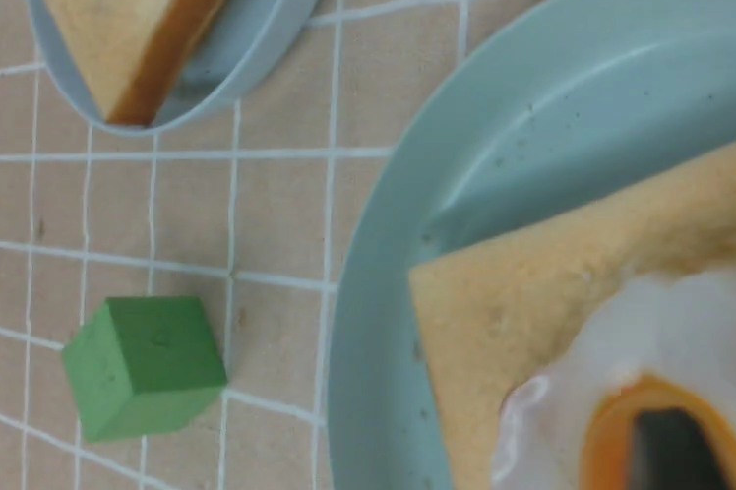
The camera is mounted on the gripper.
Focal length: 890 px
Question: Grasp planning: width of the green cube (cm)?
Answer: Around 4.8 cm.

